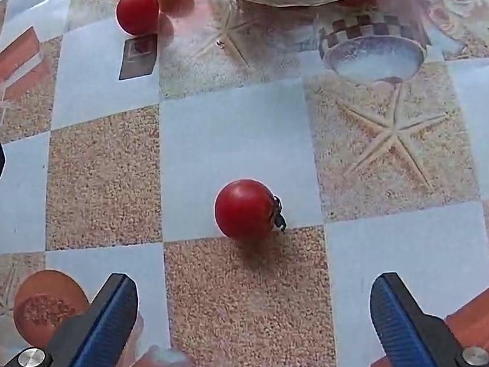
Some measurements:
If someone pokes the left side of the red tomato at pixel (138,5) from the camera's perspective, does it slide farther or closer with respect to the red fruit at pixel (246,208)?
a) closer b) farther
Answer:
a)
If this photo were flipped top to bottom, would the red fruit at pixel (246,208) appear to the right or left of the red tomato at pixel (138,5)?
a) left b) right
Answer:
b)
